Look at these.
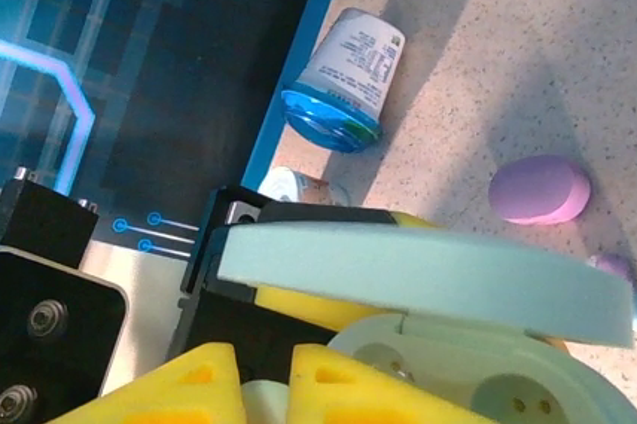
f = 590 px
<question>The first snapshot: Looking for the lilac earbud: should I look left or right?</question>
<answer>right</answer>
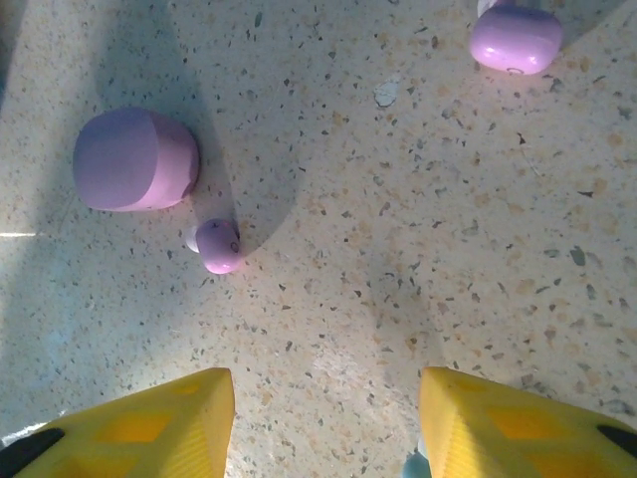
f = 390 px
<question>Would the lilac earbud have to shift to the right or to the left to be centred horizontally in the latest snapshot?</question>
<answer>right</answer>
